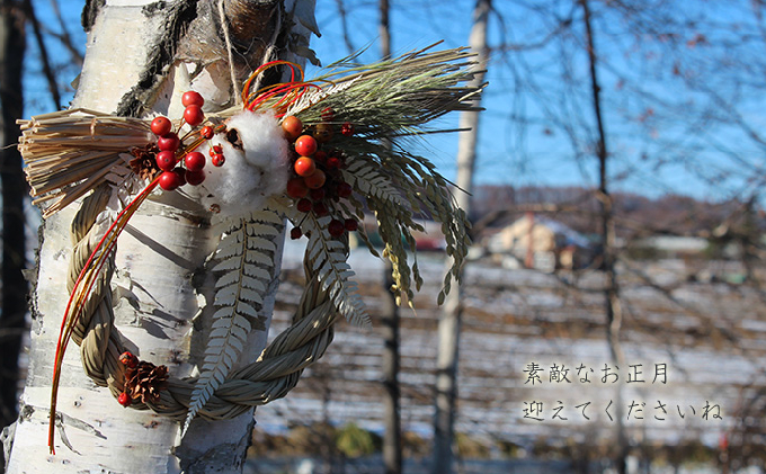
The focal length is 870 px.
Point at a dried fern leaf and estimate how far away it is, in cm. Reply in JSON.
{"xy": [238, 295], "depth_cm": 59.1}
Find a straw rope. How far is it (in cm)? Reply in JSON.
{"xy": [179, 391], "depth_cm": 57.4}
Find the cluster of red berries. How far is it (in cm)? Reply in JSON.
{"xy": [318, 171], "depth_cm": 59.0}
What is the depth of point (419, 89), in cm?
61.5
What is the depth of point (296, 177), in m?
0.60
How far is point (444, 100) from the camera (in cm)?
63.4
